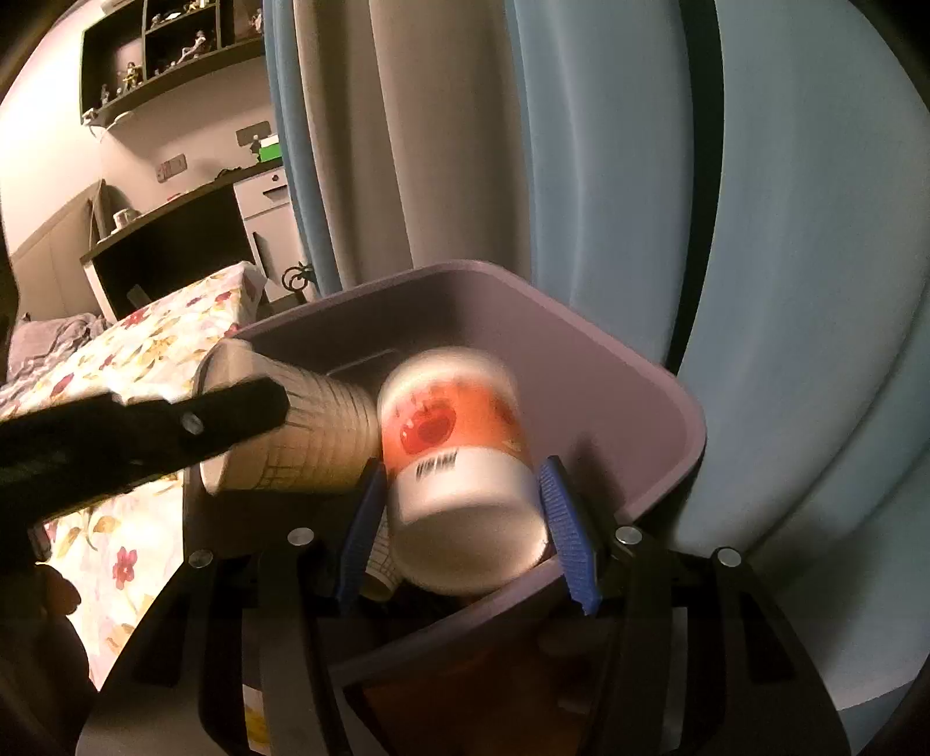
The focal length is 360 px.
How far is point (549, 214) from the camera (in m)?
0.22
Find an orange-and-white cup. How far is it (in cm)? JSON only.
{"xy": [460, 466], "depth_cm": 10.0}
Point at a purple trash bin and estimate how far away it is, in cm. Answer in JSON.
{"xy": [651, 384], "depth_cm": 16.3}
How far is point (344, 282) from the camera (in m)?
0.41
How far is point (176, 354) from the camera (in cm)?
29.7
